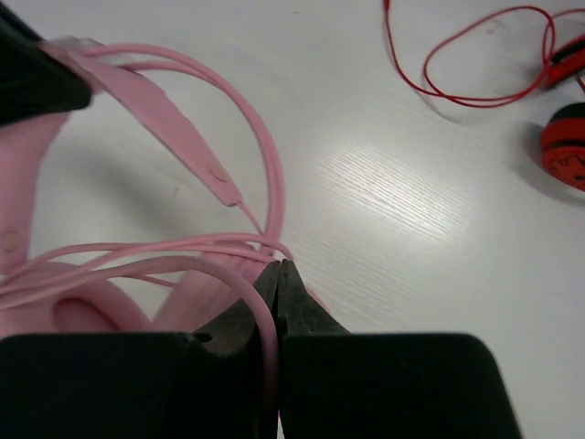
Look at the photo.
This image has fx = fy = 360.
Pixel [328, 199] lies at roughly 37.6 centimeters from the camera.
In camera coordinates, pixel [429, 37] has a depth of 39.0 centimeters.
The camera depth at pixel [481, 37] is 39.3 centimeters.
From the lens, pixel [101, 227] is about 36.4 centimeters away.
